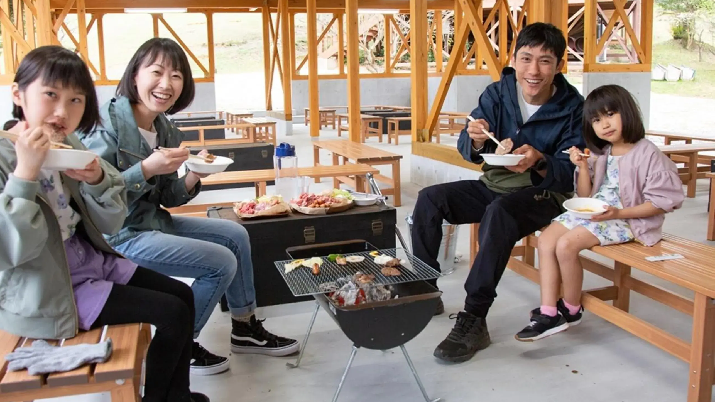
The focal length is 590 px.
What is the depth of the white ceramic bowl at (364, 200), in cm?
335.9
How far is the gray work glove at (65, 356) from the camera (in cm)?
153.9
